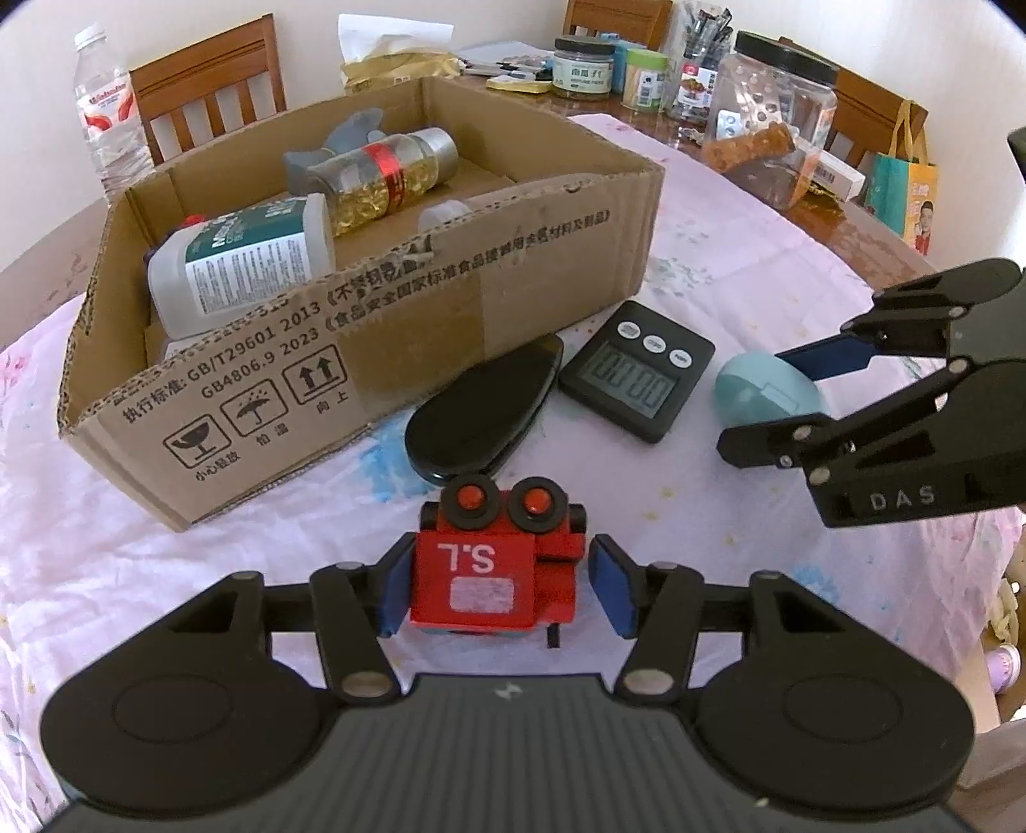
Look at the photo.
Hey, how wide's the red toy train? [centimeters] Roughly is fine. 5
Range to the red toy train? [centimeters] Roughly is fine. 13
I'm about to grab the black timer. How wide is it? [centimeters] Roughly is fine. 5
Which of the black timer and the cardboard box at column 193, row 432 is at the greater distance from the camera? black timer
